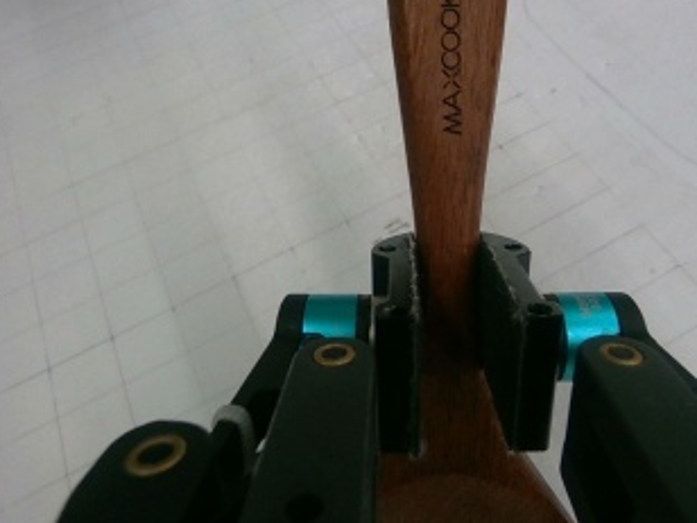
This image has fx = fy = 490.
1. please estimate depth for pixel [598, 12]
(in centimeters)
roughly 22.6 centimetres
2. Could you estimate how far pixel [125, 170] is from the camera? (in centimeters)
roughly 22.4 centimetres
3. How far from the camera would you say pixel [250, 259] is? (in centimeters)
roughly 19.3 centimetres
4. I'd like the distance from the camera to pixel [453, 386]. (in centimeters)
roughly 9.6 centimetres
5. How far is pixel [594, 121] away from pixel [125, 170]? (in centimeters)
roughly 20.3 centimetres
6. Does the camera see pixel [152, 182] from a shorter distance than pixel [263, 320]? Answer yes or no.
no
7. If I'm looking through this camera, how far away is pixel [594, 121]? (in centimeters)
roughly 19.7 centimetres
